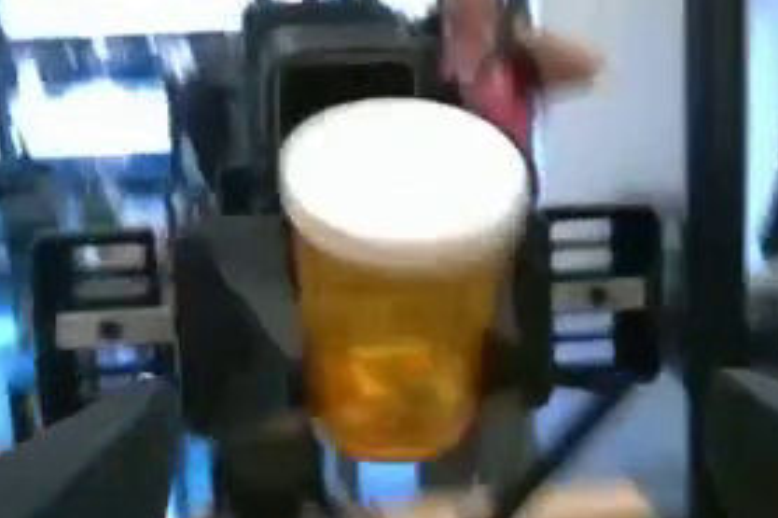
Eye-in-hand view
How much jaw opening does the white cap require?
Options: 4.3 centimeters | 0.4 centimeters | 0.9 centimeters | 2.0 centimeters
4.3 centimeters
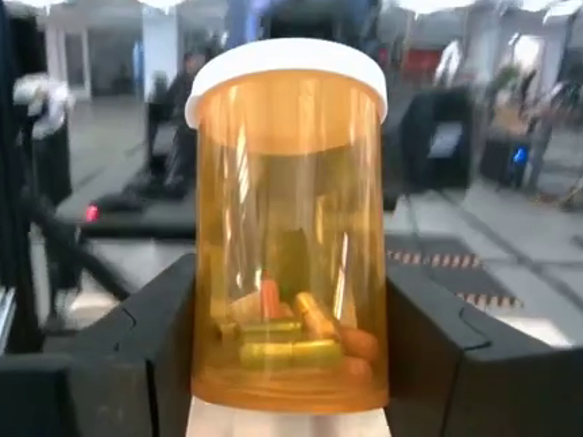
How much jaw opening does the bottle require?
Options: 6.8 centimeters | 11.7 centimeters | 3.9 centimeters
3.9 centimeters
